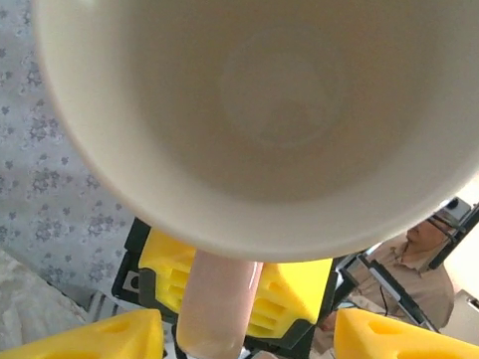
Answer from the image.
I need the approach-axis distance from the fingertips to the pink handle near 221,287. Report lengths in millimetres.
16 millimetres
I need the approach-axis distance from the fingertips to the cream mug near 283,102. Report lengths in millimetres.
59 millimetres
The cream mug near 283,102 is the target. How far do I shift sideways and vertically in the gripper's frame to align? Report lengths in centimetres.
right by 1.1 centimetres, then up by 4.0 centimetres
